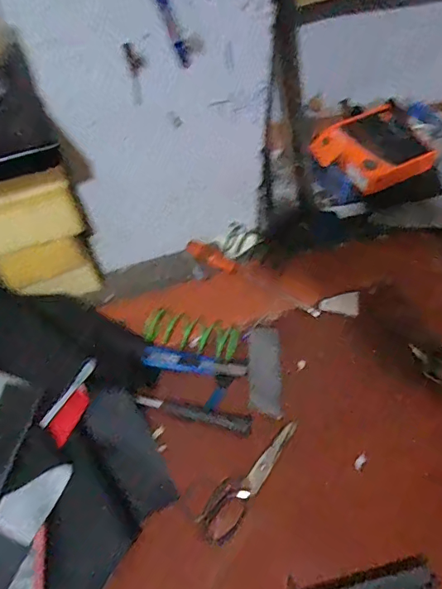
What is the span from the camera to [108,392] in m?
0.675

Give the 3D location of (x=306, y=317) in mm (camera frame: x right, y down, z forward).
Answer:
(146, 39, 796)

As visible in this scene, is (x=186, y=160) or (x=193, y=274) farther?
(x=193, y=274)

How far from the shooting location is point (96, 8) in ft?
1.877

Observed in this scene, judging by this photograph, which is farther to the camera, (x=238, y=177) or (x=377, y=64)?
(x=377, y=64)

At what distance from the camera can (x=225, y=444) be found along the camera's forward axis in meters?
0.664

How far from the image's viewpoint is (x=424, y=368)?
0.732 meters

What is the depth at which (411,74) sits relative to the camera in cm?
105.7

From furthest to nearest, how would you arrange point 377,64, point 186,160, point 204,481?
point 377,64 > point 186,160 > point 204,481

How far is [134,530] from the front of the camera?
1.997 ft

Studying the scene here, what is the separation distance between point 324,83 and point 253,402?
84.4 cm

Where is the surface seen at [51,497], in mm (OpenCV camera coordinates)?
(-216, 259, 594)

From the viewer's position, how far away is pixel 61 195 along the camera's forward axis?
0.672 metres

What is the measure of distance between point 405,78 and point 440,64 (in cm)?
8.2

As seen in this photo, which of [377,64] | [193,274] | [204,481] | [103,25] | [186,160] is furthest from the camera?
[377,64]

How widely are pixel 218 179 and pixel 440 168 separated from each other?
1.465 feet

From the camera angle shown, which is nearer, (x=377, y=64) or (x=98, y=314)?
(x=98, y=314)

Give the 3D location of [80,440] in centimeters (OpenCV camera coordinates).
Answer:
(-19.1, 19.9, 63.5)

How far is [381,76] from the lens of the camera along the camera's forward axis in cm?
107.9

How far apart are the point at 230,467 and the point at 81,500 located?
0.658 feet

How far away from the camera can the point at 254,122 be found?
731mm

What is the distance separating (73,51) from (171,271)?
367 millimetres

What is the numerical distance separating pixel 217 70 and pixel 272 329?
0.405 metres
